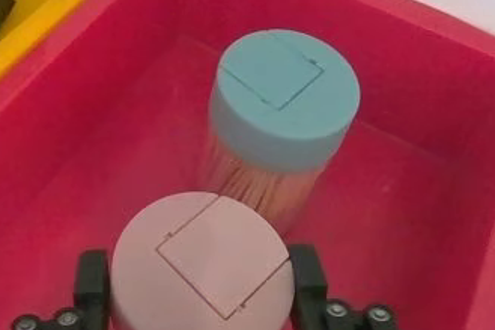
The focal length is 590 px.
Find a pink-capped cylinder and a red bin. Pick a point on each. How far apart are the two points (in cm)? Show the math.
Pink-capped cylinder: pixel (200, 281), depth ≈ 15.4 cm
Red bin: pixel (441, 74), depth ≈ 25.5 cm
Difference in the image plane ≈ 12.7 cm
Depth difference = 25.5 − 15.4 = 10.1 cm
Distance = √(difference in the image plane² + depth difference²) = √(12.7² + 10.1²) = 16.2 cm
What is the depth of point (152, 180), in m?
0.27
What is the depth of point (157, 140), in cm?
28.1
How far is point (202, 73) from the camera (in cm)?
30.6
